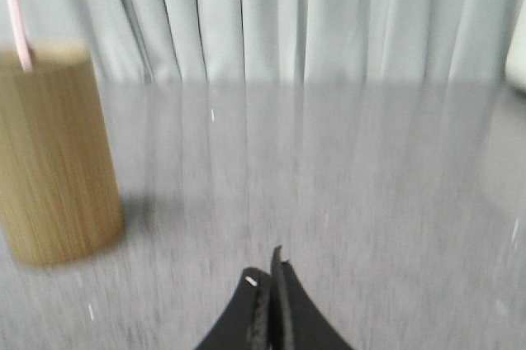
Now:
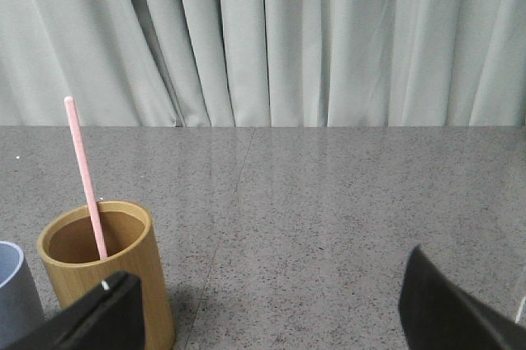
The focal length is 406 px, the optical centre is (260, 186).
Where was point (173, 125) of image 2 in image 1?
[141, 74]
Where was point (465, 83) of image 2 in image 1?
[444, 32]
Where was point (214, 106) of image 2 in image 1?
[185, 56]
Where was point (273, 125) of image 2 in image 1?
[247, 74]
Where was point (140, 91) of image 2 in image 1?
[106, 39]
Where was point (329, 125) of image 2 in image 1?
[306, 76]
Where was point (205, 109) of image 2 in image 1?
[175, 58]
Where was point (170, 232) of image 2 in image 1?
[129, 152]
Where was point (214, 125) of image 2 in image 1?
[184, 74]
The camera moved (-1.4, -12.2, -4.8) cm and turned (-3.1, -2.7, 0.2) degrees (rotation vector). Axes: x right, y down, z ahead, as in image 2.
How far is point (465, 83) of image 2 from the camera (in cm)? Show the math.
Same point in image 1: (444, 32)
Lens distortion: small
With the camera's turn undone = (444, 32) rotated by (3.1, 2.7, -0.2) degrees = (472, 2)
Parallax in y = 2 - 83 = -81 px
Pixels from centre = 2 - 186 = -184 px
Depth = (focal length * move down - pixels from centre * move ahead) / parallax = (406 * (-12.2) - (-184) * (-4.8)) / (-81) = (-4953.2 - 883.2) / (-81) = -5836.4 / (-81) = 72.1 cm
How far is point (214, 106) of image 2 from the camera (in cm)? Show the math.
Same point in image 1: (185, 56)
Lens distortion: small
With the camera's turn undone = (185, 56) rotated by (3.1, 2.7, -0.2) degrees = (203, 33)
Parallax in y = 33 - 106 = -73 px
Pixels from centre = 33 - 186 = -153 px
Depth = (focal length * move down - pixels from centre * move ahead) / parallax = (406 * (-12.2) - (-153) * (-4.8)) / (-73) = (-4953.2 - 734.4) / (-73) = -5687.6 / (-73) = 77.9 cm
